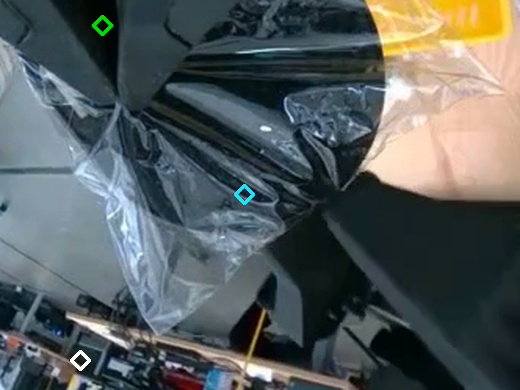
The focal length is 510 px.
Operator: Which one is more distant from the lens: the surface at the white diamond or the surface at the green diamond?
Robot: The surface at the white diamond
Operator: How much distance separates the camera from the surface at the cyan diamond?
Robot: 4.5 in
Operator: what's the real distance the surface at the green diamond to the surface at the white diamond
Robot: 220.1 in
